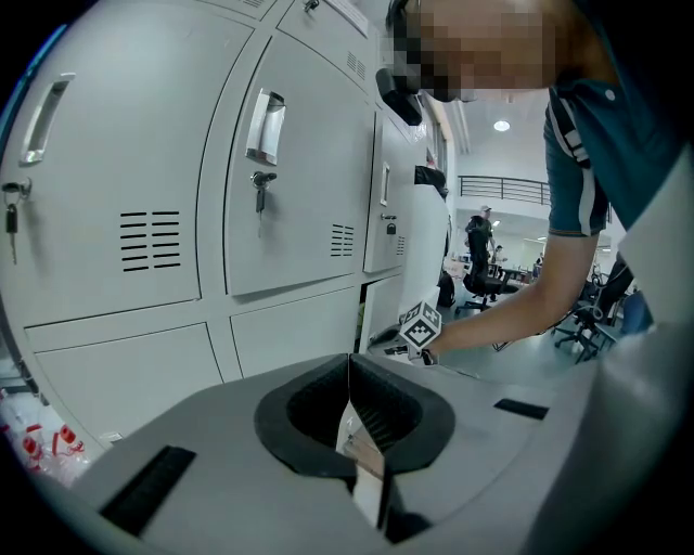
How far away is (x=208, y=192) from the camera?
0.141 m

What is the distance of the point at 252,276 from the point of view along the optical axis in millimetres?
202

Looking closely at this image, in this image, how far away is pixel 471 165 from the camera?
462.9 cm

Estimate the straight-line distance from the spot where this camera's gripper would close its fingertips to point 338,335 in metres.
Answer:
0.286

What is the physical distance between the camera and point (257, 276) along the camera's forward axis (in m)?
0.208

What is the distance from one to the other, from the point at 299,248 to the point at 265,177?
11.7cm

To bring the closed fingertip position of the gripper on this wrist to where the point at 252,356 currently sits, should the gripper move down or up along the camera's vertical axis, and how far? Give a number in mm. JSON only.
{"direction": "down", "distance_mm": 75}

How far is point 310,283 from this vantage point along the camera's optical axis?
29.0 centimetres

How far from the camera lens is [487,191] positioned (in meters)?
4.527

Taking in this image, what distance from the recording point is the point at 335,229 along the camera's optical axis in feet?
1.000

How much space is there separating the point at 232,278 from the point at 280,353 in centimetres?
15.9

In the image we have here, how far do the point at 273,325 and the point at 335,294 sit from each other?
14.5 cm

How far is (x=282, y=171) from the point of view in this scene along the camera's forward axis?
199 millimetres

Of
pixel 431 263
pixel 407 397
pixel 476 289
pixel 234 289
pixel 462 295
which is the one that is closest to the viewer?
pixel 407 397

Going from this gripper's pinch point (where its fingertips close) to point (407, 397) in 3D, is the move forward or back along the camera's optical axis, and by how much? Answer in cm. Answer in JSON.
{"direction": "back", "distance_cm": 4.8}

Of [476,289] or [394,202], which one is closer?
[394,202]

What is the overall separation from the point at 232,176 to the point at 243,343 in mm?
226

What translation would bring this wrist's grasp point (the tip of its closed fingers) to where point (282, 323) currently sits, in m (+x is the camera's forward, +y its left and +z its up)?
(0.147, 0.114, -0.029)

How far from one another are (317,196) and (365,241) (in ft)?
0.588

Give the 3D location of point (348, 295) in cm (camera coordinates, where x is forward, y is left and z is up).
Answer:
(38.5, -0.6, -5.0)

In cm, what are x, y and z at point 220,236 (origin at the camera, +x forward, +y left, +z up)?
(16.5, 15.0, 4.5)

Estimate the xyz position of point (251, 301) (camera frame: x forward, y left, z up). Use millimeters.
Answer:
(211, 135, -39)

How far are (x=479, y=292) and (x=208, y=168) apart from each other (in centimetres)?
230.4

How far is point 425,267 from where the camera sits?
0.780m

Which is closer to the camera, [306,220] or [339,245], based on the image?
[306,220]

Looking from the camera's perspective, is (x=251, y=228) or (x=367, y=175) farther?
(x=367, y=175)

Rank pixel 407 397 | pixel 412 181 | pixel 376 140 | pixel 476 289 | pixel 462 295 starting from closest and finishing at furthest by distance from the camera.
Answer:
pixel 407 397
pixel 376 140
pixel 412 181
pixel 476 289
pixel 462 295
